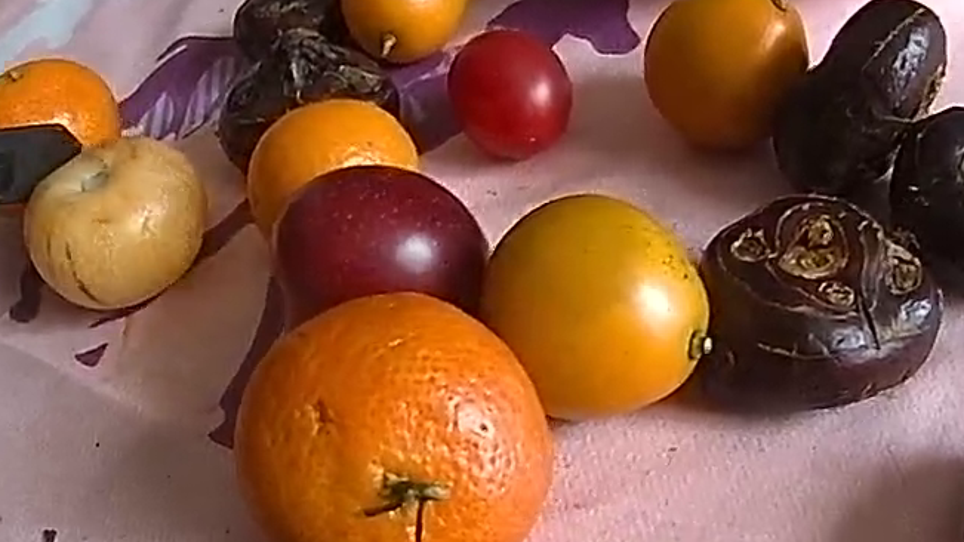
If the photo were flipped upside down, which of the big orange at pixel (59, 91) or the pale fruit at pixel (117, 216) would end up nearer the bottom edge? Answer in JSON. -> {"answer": "the big orange"}
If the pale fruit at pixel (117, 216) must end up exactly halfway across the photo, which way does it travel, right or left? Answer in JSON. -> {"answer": "right"}
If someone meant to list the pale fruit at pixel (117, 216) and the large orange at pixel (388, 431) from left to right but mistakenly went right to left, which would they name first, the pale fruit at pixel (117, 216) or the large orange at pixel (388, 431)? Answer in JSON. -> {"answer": "the large orange"}
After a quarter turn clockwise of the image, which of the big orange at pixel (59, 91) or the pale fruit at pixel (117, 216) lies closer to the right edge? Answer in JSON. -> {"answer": "the big orange"}
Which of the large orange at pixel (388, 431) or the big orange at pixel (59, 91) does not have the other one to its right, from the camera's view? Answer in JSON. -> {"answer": "the large orange"}
